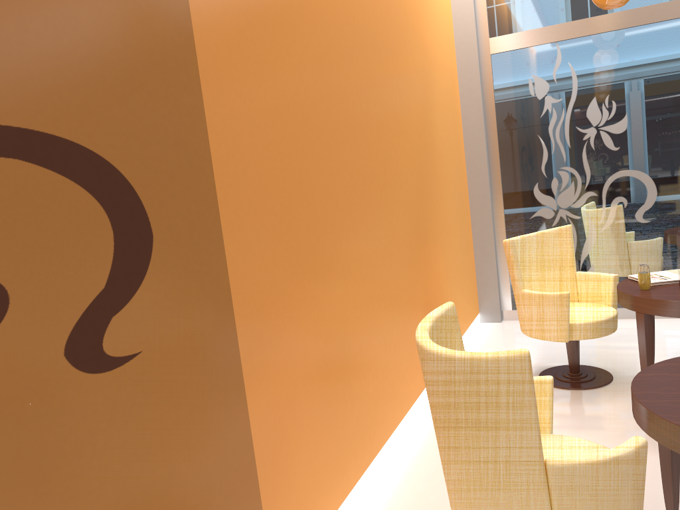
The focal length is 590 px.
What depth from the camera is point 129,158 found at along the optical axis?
1.57 meters

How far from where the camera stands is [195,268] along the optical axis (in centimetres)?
179

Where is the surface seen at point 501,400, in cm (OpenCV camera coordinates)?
(45, 41, 165)

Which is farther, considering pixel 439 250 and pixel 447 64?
pixel 447 64

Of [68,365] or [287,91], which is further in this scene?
[287,91]

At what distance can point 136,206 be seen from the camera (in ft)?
5.18

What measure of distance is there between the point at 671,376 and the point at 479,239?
3.49m

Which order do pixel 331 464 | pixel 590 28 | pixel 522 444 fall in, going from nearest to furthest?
1. pixel 522 444
2. pixel 331 464
3. pixel 590 28

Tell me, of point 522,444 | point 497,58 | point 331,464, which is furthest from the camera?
point 497,58

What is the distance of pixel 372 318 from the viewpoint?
123 inches

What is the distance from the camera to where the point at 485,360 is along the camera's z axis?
165 centimetres

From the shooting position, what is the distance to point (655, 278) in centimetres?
363

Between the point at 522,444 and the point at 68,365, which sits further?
the point at 522,444

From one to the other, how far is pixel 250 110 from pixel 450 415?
1.26 meters

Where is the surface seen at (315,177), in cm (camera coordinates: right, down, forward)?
(-11, -34, 259)

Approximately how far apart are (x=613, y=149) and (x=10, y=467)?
5132mm

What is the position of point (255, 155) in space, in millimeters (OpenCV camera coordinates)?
(-306, -362, 2147)

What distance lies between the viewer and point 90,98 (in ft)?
4.78

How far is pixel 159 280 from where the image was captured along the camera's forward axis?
1646 mm

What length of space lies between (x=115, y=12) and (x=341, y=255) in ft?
5.00

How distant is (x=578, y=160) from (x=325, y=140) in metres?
3.36

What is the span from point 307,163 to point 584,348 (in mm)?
3160

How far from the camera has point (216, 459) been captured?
1834 mm
